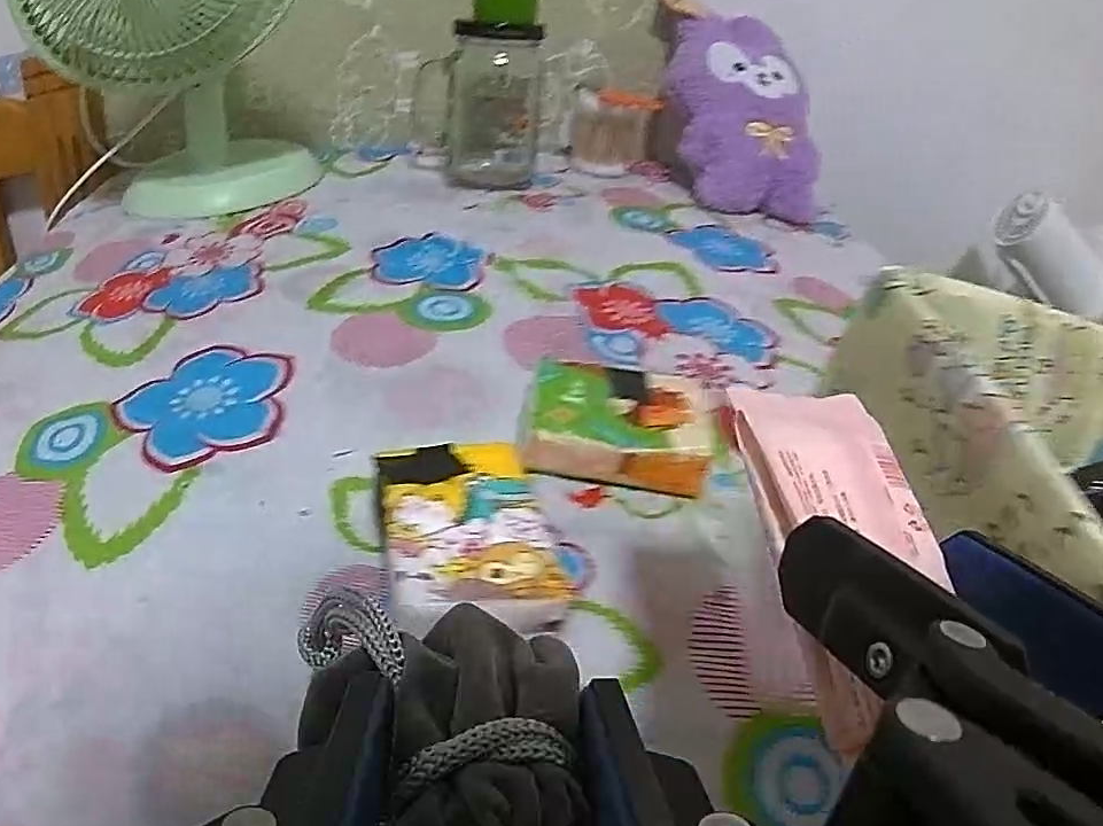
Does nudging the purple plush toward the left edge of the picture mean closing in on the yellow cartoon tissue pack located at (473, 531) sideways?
yes
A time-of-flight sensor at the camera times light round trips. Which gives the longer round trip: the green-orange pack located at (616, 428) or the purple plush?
the purple plush
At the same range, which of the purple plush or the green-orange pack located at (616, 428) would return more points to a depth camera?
the purple plush
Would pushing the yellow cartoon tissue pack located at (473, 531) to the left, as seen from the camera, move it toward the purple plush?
no
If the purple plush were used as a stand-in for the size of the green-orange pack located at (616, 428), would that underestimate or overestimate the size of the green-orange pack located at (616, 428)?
overestimate
